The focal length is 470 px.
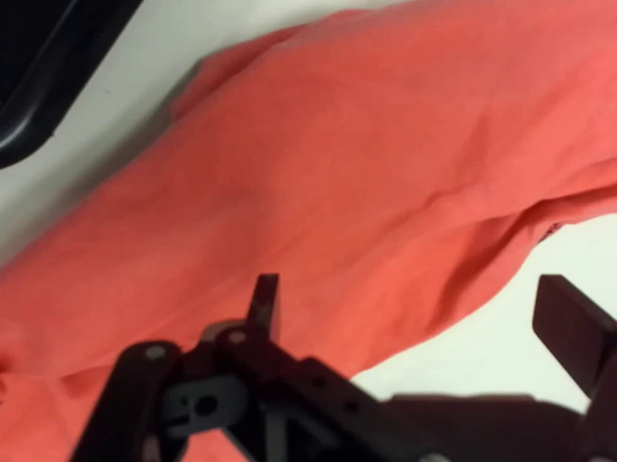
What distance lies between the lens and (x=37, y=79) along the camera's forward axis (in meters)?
0.155

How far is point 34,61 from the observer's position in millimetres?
154

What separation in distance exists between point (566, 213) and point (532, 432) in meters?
0.162

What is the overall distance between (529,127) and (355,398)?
0.148 meters

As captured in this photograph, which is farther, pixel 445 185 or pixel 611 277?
pixel 611 277

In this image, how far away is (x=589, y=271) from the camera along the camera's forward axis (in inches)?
10.26

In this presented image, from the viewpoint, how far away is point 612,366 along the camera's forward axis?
3.76 inches

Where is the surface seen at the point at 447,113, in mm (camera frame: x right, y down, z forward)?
(54, -45, 182)

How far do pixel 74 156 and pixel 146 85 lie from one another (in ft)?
0.123

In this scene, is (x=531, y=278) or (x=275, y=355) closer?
(x=275, y=355)

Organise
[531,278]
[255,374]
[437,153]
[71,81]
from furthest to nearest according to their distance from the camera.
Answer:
[531,278] → [437,153] → [71,81] → [255,374]

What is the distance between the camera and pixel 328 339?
22.1 centimetres

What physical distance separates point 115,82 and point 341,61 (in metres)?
0.080

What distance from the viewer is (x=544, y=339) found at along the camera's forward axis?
0.152m

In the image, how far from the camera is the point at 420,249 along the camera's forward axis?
0.216 meters

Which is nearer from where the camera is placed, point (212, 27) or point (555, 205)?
point (212, 27)

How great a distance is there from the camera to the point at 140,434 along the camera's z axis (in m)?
0.084

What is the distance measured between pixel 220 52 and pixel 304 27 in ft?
0.104

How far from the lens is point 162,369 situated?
102 millimetres

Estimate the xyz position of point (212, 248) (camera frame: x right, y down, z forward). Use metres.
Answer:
(-0.036, 0.007, 0.178)

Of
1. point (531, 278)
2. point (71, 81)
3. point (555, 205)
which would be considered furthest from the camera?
point (531, 278)

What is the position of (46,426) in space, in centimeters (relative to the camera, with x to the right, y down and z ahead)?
(-10.9, 8.2, 19.8)

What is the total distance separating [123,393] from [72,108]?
0.115m
